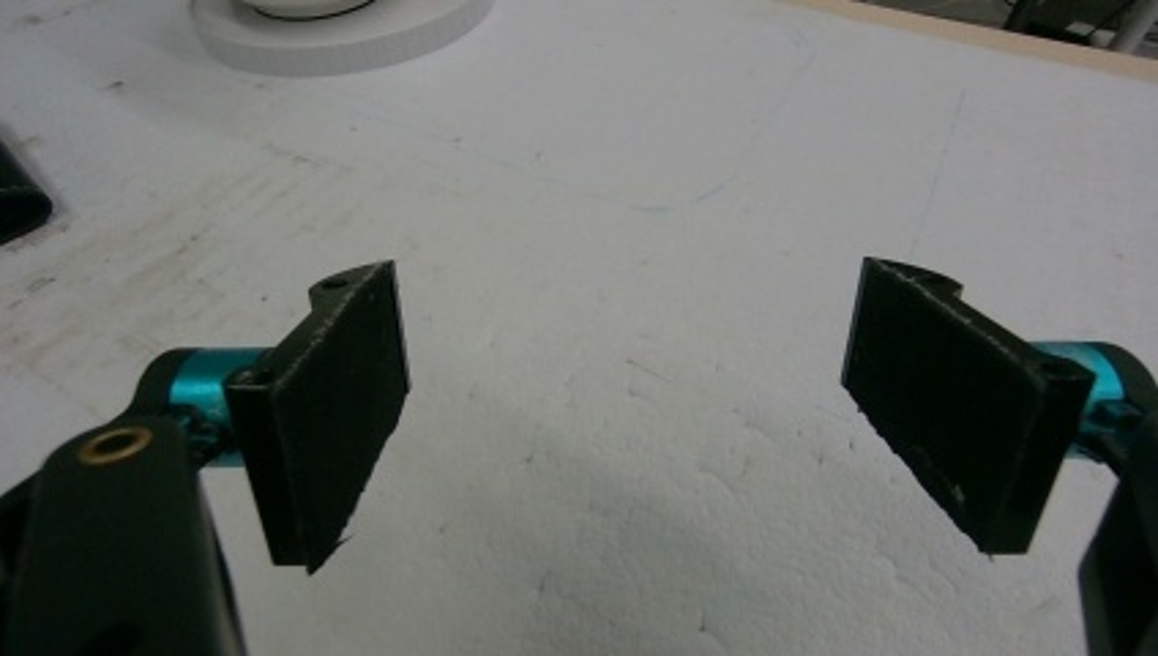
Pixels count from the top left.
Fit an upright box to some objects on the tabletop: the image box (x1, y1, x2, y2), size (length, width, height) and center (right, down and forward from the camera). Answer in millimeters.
black object: [844, 260, 1092, 552]; [53, 11, 76]; [63, 22, 116] mm

